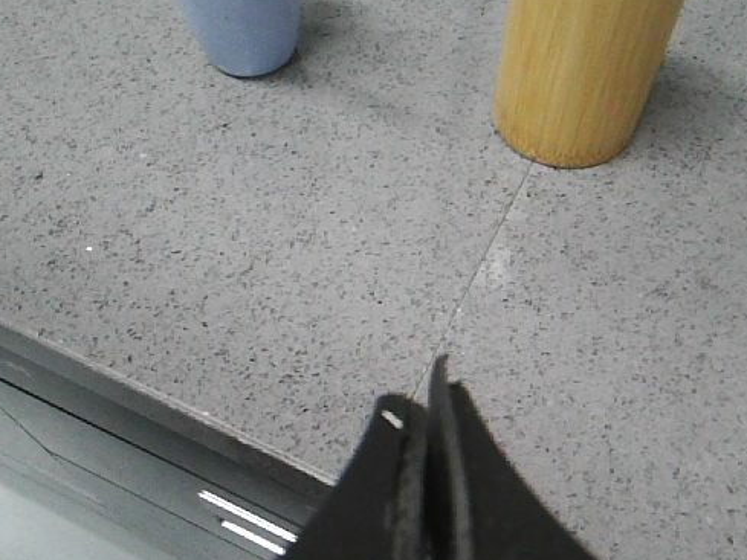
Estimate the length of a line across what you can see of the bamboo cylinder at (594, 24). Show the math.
True size ≈ 7.5 cm
Edge pixels: (508, 11), (669, 37)
Size in the image = √((669 - 508)² + (37 - 11)²) = 163 px
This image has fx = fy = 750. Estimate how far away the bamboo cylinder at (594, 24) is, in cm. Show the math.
Depth = focal length · true size / size in the image = 750 · 7.5 / 163 = 34.5 cm
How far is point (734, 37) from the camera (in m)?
0.48
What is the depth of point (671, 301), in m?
0.36
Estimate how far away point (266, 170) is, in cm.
40.4
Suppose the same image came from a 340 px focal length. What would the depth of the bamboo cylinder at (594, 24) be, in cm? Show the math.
Depth = focal length · true size / size in the image = 340 · 7.5 / 163 = 15.6 cm
